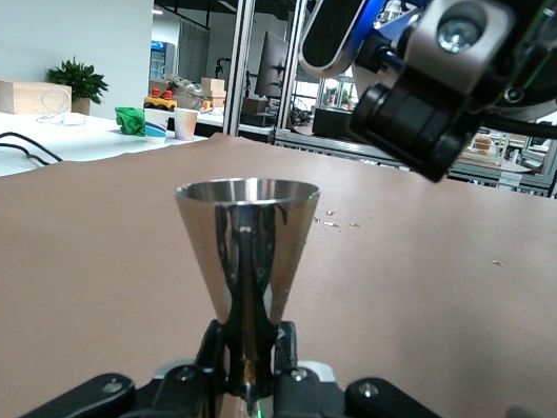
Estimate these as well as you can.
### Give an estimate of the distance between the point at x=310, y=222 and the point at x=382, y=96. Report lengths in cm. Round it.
roughly 7 cm

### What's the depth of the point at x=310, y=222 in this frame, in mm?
roughly 124 mm

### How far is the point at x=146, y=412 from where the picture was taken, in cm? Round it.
roughly 10 cm

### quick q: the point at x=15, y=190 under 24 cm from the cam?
no

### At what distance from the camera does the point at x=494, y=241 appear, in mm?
roughly 630 mm

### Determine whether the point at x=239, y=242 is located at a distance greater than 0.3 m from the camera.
no

